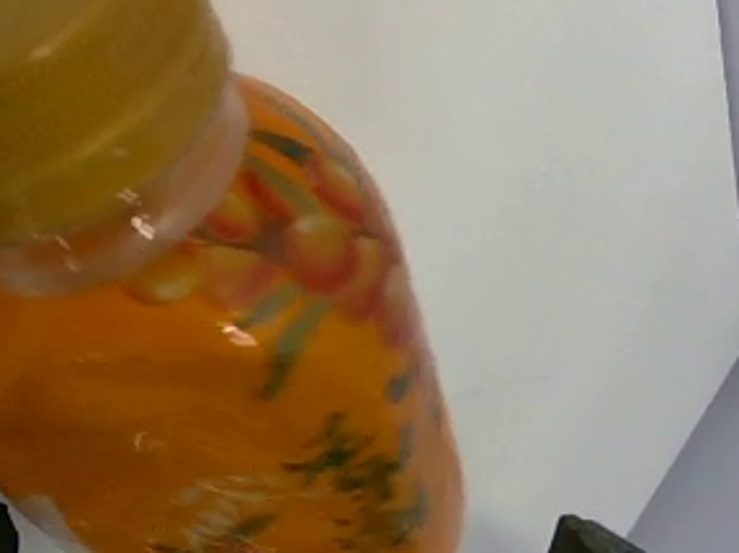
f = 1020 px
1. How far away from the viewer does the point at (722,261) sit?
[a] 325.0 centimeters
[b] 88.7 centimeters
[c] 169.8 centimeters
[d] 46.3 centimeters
[d]
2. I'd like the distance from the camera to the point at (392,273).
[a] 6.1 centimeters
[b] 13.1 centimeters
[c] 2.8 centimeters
[b]
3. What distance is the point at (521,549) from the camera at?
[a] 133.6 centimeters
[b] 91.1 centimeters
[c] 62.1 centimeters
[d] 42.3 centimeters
[d]
